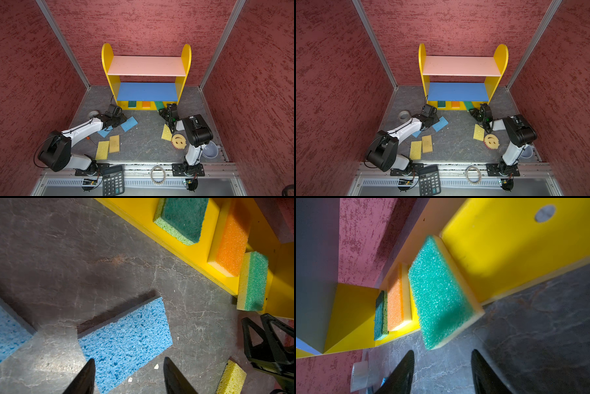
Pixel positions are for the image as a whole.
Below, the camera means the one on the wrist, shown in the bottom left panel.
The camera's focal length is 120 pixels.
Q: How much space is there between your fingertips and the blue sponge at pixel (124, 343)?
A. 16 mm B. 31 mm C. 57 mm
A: C. 57 mm
